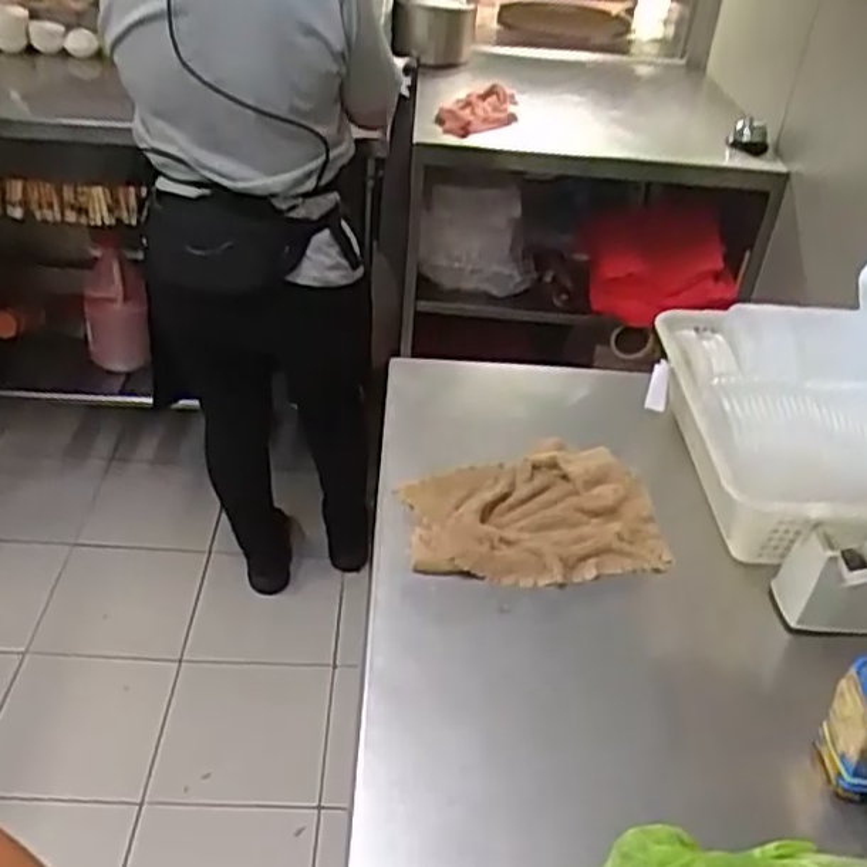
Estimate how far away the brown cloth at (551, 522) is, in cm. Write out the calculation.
Endpoints: (410, 535), (651, 499)
Physical size ~ 24.2 cm
Size in pixels = sqrt((651 - 410)**2 + (535 - 499)**2) = 244 px
Focal length ~ 900 px
Depth = focal length * physical size / size in pixels = 900 * 24.2 / 244 = 89.3 cm
